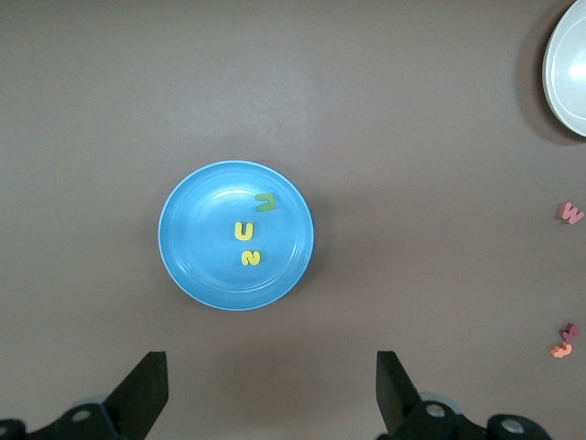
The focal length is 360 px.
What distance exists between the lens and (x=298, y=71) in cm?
45.2

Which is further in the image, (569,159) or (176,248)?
(569,159)

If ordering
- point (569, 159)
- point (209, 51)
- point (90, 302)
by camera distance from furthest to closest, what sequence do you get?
1. point (569, 159)
2. point (90, 302)
3. point (209, 51)

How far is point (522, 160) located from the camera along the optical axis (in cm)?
50.5

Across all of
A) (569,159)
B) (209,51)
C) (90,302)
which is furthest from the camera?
(569,159)

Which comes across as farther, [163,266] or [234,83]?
[163,266]

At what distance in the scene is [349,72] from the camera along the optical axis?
0.46 m

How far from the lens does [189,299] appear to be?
0.49m

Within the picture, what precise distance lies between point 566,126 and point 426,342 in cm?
37.1

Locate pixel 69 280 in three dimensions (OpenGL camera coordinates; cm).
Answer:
(-30.2, -7.5, -46.9)

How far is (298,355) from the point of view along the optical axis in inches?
20.55

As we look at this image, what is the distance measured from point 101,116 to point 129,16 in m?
0.12

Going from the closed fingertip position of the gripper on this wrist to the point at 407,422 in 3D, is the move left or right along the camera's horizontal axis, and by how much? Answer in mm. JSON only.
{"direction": "right", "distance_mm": 42}

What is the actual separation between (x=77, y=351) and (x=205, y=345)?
17.5 centimetres

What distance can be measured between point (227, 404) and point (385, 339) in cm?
25.5

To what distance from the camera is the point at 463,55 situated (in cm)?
46.9

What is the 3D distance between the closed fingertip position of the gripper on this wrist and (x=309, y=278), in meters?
0.34

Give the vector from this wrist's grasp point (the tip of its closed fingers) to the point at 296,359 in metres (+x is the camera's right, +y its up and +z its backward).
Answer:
(0.011, -0.138, -0.359)

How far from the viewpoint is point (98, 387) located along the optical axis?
0.50 m

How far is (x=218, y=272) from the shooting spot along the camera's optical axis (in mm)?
479

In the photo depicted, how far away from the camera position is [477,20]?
46.3 cm

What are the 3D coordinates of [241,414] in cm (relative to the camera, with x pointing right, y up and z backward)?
(-8.2, -28.6, -53.0)

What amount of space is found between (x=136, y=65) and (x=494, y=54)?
1.529ft

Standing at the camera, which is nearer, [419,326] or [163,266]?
[163,266]

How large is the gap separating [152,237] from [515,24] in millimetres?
561

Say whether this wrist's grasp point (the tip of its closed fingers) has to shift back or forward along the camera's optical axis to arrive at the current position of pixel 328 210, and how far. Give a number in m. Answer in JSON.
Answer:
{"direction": "forward", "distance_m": 0.324}

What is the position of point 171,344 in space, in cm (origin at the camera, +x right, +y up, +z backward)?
(-17.5, -17.0, -49.9)
